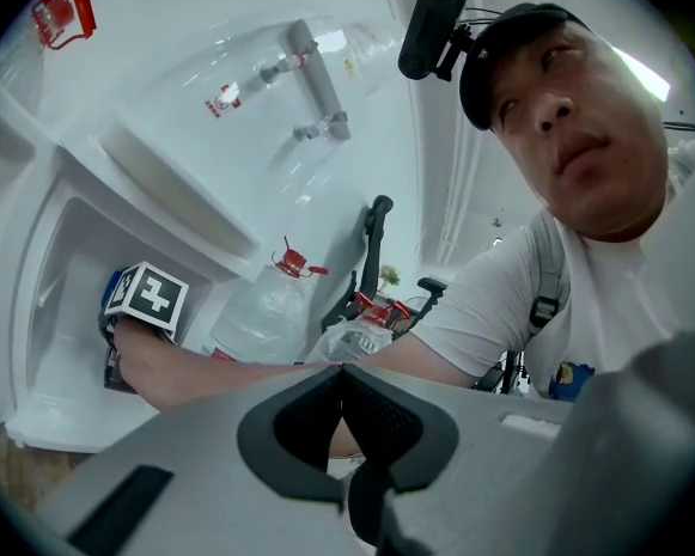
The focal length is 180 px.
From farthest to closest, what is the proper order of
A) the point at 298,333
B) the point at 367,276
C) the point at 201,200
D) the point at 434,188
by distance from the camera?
the point at 434,188 > the point at 367,276 > the point at 298,333 > the point at 201,200

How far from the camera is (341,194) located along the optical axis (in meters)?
0.84

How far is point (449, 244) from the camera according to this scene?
11.217 feet

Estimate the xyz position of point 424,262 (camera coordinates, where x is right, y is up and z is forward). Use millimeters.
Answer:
(1923, 382, 4327)

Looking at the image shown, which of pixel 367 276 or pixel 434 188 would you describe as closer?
pixel 367 276

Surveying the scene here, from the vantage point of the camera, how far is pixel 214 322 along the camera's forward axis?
0.26 metres

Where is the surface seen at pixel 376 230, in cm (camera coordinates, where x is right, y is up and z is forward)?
(14.2, 23.6, 86.3)

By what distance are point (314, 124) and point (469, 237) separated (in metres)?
4.38

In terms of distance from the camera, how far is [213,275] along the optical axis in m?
0.24

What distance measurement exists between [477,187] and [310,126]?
11.878 ft

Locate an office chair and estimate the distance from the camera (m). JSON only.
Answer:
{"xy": [372, 252], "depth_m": 0.839}

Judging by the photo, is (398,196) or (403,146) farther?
(398,196)

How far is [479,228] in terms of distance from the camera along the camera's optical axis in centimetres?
332.0

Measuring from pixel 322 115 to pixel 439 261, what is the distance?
4478mm

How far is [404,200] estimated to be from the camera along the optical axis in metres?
1.72

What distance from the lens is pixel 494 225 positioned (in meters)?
3.04

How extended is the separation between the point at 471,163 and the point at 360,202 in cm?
194.0

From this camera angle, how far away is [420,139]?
61.38 inches
